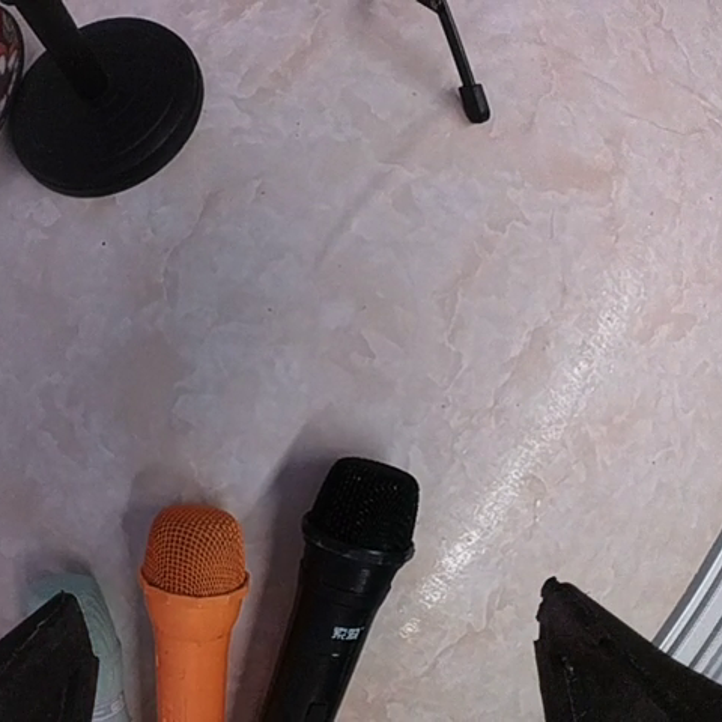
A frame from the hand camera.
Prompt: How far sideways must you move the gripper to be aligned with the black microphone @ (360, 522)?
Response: Right: 0.8 inches.

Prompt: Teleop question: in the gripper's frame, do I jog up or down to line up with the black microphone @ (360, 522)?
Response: Down.

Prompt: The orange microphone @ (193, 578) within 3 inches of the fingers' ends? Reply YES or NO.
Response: NO.

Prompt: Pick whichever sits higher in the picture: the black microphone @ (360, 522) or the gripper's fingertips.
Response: The black microphone @ (360, 522).

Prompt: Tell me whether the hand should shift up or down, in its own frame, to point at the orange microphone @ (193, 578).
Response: Down.

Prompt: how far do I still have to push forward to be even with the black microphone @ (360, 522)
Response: 3.7 inches.

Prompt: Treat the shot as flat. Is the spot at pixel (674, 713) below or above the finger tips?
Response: Below.

